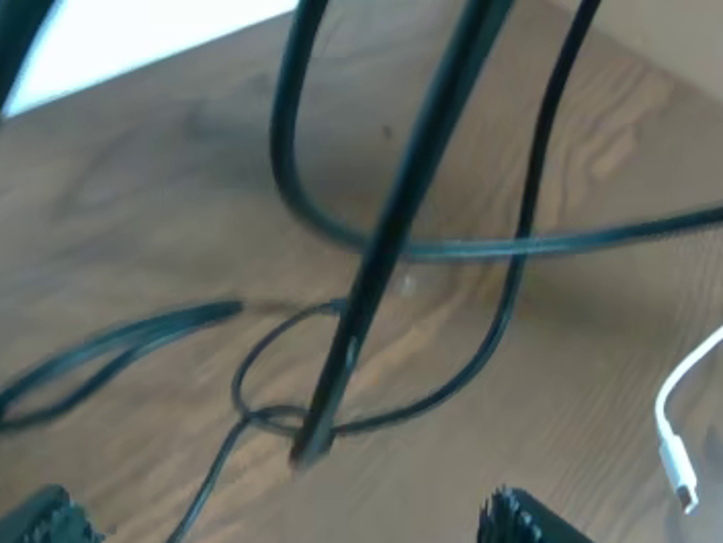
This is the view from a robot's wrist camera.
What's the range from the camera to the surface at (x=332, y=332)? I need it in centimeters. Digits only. 45.3
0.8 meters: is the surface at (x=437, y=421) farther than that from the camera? no
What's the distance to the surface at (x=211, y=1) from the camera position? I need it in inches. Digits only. 23.3
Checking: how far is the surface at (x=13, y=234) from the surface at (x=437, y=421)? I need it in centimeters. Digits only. 30.6
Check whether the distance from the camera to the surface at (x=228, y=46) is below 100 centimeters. yes
